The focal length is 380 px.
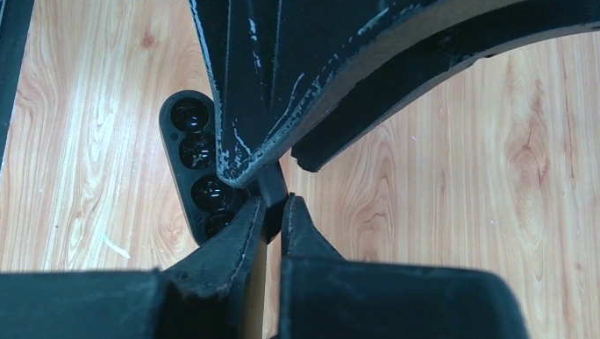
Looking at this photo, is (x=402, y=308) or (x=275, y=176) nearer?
(x=402, y=308)

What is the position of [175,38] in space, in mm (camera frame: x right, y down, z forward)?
(-132, -138, 387)

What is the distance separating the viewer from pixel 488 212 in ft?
1.390

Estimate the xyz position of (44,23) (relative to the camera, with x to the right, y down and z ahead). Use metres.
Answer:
(-0.258, -0.148, 0.363)

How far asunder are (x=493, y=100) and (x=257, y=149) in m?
0.418

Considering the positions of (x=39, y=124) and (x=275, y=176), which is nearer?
(x=275, y=176)

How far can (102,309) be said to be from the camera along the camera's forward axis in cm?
3.2

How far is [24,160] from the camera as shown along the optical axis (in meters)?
0.341

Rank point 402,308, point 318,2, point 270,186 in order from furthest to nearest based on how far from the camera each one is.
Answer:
point 270,186, point 318,2, point 402,308

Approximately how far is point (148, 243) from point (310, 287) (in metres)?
0.355

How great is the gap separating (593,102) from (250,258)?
549 mm

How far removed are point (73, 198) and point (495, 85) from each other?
0.475 m

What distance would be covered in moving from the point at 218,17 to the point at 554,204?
465 millimetres

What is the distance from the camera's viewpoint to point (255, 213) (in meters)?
0.121

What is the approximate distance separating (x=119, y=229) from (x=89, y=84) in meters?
0.148

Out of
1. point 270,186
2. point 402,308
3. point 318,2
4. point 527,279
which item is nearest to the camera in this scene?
point 402,308

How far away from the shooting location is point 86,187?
0.348m

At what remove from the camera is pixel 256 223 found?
111 mm

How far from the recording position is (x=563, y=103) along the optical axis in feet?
1.529

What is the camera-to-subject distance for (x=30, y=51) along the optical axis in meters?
0.356

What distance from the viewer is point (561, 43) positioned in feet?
1.576

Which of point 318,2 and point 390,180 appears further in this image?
point 390,180

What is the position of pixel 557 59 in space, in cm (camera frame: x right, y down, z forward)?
(32.1, -13.8, 47.5)
